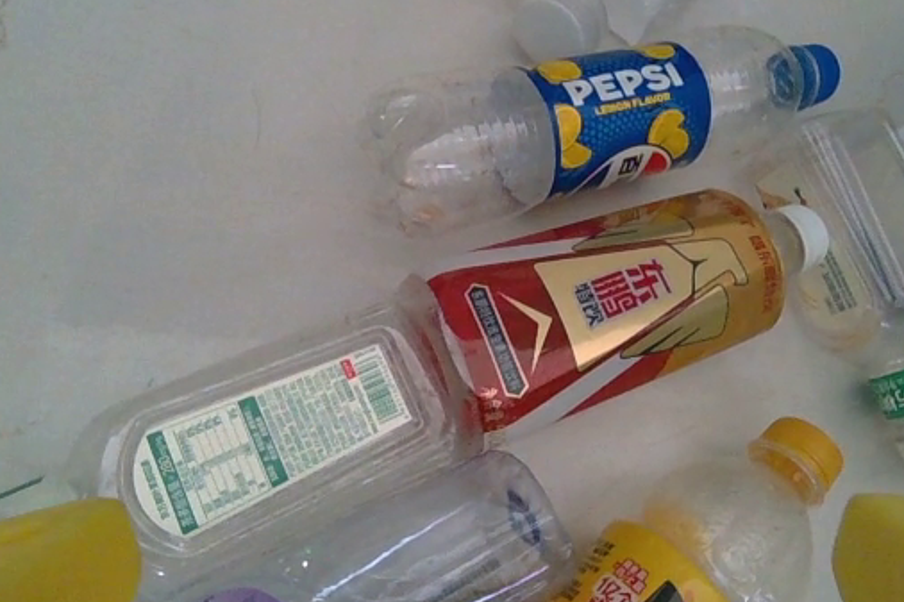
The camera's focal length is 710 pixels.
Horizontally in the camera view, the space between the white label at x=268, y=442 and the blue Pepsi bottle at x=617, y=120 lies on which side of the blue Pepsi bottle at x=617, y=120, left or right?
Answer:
left
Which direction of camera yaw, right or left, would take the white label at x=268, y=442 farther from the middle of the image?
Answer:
right
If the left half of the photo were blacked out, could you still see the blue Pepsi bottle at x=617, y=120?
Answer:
yes
